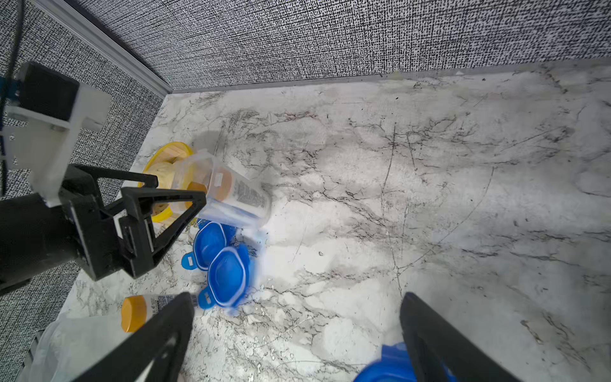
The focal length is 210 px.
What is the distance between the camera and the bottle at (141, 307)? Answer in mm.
283
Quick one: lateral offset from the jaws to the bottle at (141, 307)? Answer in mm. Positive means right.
-209
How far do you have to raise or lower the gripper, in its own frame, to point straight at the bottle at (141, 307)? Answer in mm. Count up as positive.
-173
